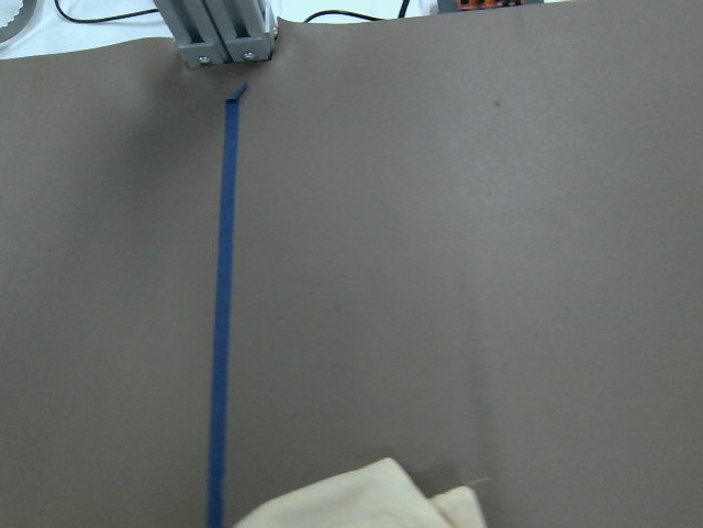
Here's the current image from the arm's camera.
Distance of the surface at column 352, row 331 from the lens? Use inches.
Around 12.1 in.
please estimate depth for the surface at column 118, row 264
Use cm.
Close to 33.4 cm.
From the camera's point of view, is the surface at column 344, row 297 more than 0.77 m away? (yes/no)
no
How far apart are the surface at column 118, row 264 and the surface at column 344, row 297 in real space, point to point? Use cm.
Looks like 15.2 cm.
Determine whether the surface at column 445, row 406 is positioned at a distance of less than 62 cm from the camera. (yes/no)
yes
